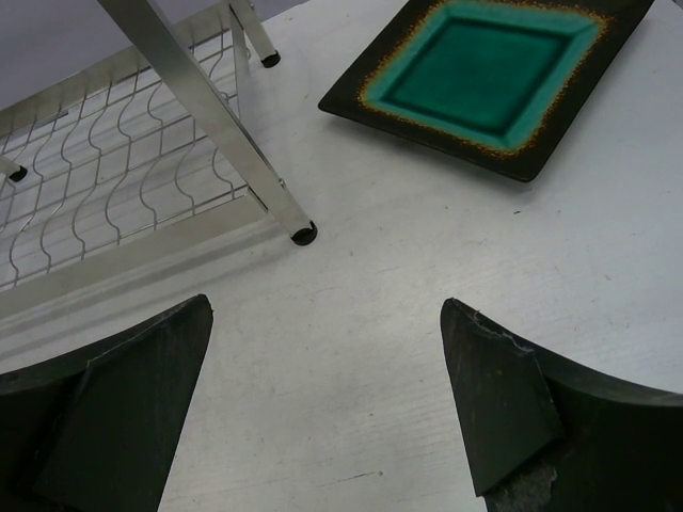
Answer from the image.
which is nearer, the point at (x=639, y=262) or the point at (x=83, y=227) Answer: The point at (x=639, y=262)
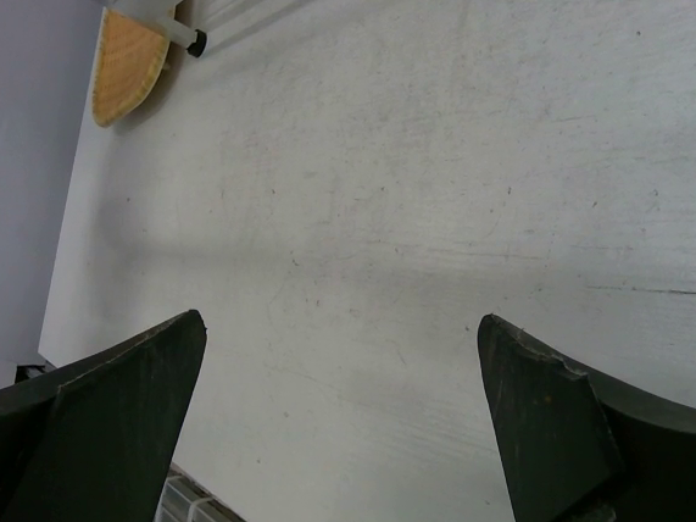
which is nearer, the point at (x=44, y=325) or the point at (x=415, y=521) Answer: The point at (x=415, y=521)
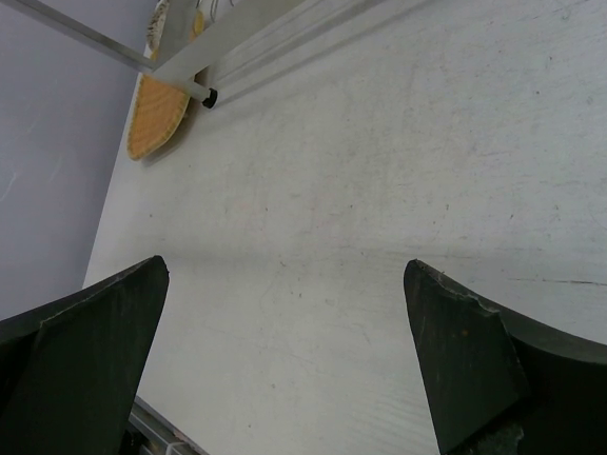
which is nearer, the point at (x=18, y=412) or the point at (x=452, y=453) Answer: The point at (x=18, y=412)
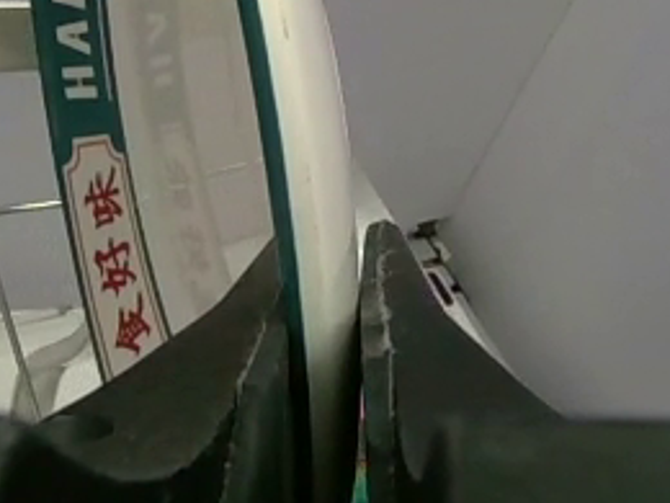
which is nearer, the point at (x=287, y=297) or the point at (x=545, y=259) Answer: The point at (x=287, y=297)
